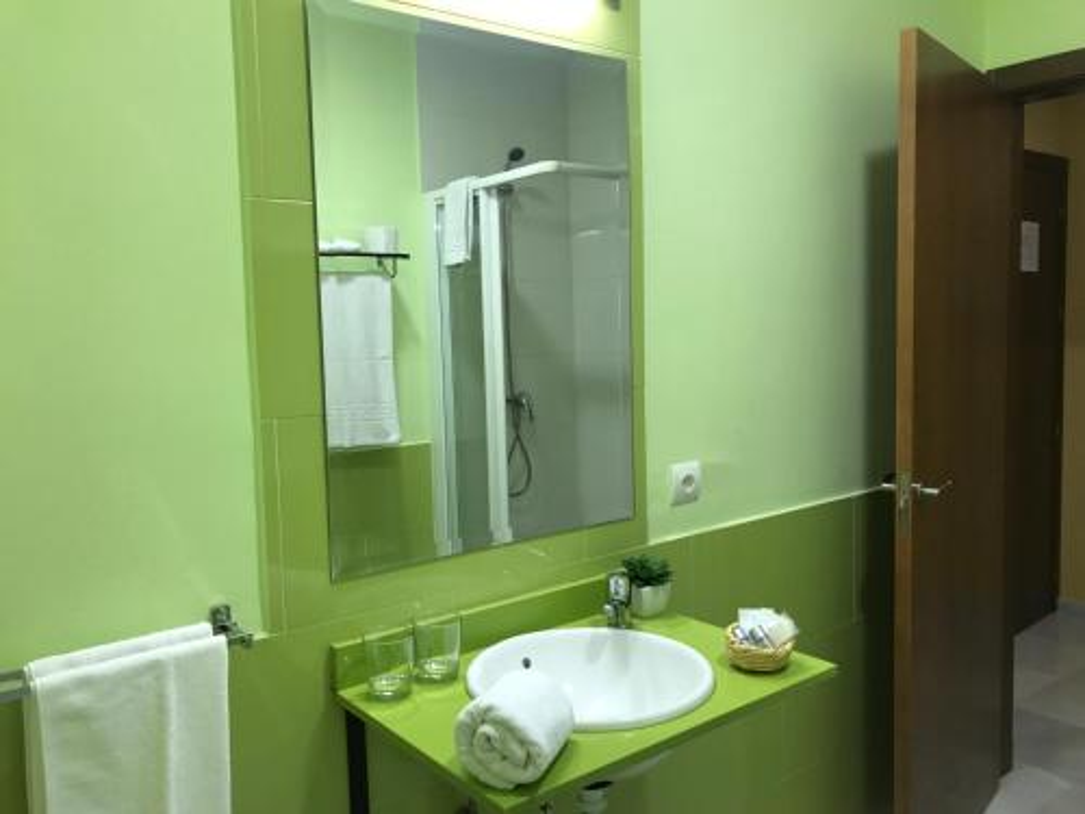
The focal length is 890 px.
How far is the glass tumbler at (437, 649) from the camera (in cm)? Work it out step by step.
Edges: (438, 616), (437, 683)
True size ~ 10.2 cm
Size in pixels = sqrt((438 - 437)**2 + (683 - 616)**2) = 67 px
Depth = focal length * true size / size in pixels = 890 * 10.2 / 67 = 135.5 cm
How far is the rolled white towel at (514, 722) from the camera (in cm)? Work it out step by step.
Edges: (514, 671), (514, 789)
True size ~ 14.1 cm
Size in pixels = 789 - 671 = 118 px
Depth = focal length * true size / size in pixels = 890 * 14.1 / 118 = 106.3 cm
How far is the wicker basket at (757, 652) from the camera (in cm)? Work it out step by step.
Edges: (726, 635), (793, 652)
True size ~ 10.7 cm
Size in pixels = sqrt((793 - 726)**2 + (652 - 635)**2) = 69 px
Depth = focal length * true size / size in pixels = 890 * 10.7 / 69 = 138.0 cm
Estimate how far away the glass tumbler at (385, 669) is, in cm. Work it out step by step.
Edges: (388, 632), (388, 701)
True size ~ 10.3 cm
Size in pixels = 701 - 632 = 69 px
Depth = focal length * true size / size in pixels = 890 * 10.3 / 69 = 132.9 cm
